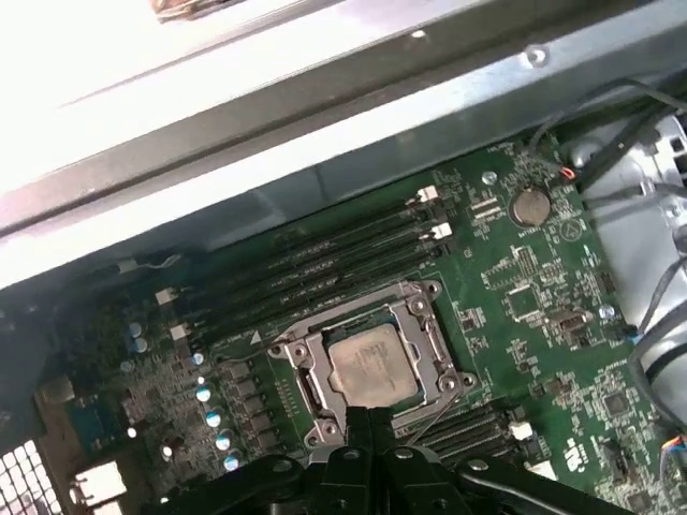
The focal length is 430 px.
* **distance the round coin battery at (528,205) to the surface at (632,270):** 83 mm.
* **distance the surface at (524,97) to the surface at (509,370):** 151 mm.
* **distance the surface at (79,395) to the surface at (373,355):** 160 mm.
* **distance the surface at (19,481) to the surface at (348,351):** 160 mm.
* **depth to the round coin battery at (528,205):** 232 mm.
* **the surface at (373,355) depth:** 230 mm.
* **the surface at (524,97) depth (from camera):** 155 mm.
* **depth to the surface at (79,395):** 229 mm.
